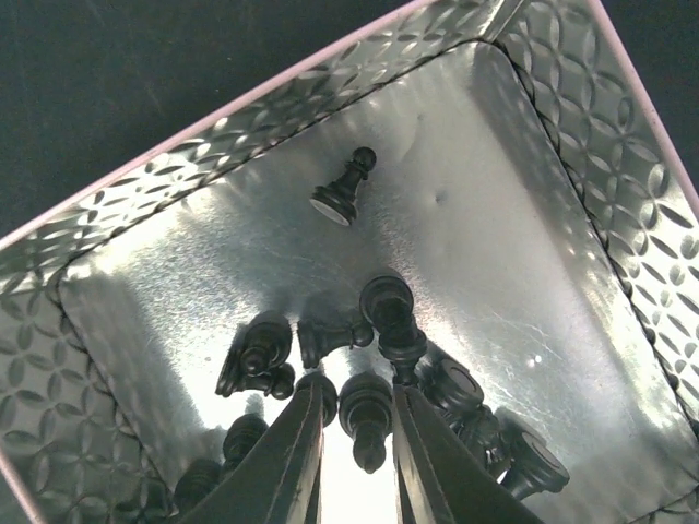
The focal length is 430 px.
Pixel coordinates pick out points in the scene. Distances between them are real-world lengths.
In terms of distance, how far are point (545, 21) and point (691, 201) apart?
0.06 m

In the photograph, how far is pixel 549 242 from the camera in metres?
0.14

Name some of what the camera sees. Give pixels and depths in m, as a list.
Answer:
- lone pawn (344, 191): 0.128 m

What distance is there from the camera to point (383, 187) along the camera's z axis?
0.453ft

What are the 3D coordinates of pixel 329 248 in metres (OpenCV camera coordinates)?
(-0.005, -0.005, 0.141)

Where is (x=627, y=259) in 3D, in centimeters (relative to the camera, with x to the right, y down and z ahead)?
(8.6, -0.1, 12.9)

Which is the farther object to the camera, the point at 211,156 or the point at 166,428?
the point at 166,428

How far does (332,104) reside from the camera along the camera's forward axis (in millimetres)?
128

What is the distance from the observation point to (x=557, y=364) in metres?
0.14

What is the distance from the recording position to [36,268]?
127 mm

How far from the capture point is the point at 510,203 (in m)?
0.14

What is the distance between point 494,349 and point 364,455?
0.06 m

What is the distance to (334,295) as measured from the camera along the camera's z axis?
14.2 cm

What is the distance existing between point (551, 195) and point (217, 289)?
113mm

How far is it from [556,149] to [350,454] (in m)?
0.12

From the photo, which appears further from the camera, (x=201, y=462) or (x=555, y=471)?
(x=201, y=462)

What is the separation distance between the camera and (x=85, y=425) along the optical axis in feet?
0.42
